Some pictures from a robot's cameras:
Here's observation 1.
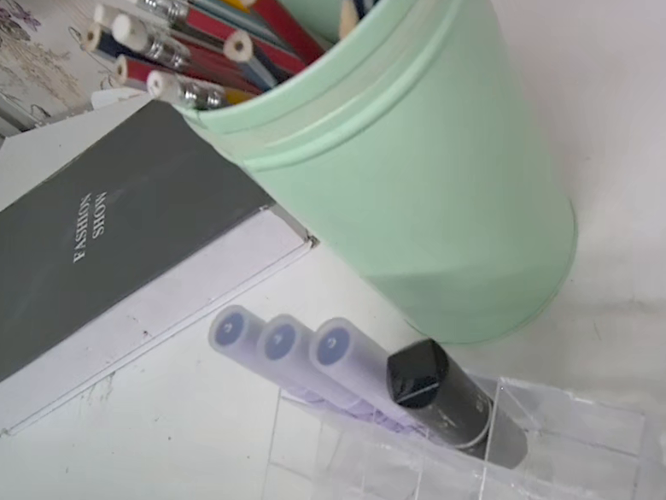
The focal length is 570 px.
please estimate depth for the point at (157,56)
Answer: roughly 18.2 centimeters
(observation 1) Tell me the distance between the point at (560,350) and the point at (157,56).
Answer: roughly 18.2 centimeters
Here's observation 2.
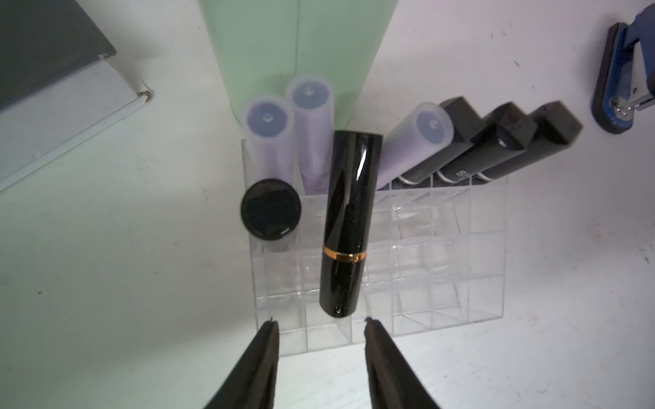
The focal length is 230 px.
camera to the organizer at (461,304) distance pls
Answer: roughly 17.5 centimeters
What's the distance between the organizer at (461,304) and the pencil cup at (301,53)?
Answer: roughly 19.1 centimeters
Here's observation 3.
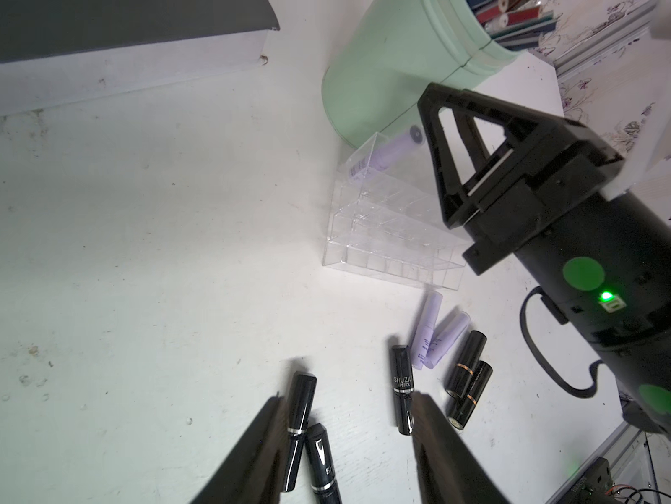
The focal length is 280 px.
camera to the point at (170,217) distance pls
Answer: roughly 21.4 centimeters
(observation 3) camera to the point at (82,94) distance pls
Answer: roughly 19.4 centimeters
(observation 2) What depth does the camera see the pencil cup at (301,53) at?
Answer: roughly 8.9 centimeters
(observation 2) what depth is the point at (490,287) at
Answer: roughly 18.1 centimeters
